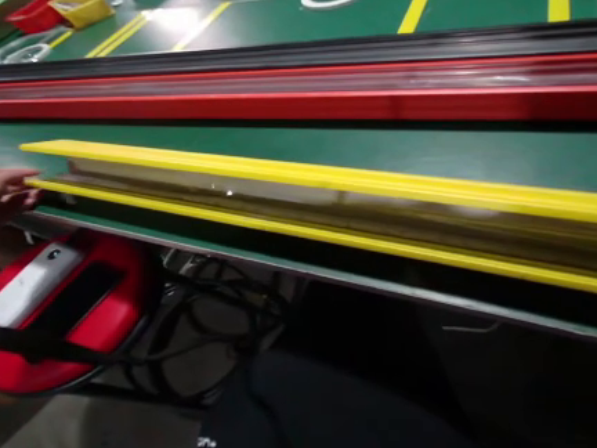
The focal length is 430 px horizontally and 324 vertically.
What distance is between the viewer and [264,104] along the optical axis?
0.442 m

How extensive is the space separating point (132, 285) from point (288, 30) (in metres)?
0.585

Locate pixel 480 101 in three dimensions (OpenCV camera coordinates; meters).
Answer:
(0.159, -0.143, 0.354)

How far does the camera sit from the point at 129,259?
0.659m

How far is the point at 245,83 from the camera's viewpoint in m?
0.482

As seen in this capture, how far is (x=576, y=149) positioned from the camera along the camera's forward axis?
0.331 meters

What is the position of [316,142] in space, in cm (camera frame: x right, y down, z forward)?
(1.8, -11.2, 42.0)

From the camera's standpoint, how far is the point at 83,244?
0.690 m

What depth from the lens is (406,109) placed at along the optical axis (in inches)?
15.23

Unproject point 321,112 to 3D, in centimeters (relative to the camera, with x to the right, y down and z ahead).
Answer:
(2.4, -15.6, 42.4)

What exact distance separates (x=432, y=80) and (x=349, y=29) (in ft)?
1.069

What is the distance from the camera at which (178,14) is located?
0.775 metres

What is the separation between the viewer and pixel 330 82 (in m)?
0.437

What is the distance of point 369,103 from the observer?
1.296 feet
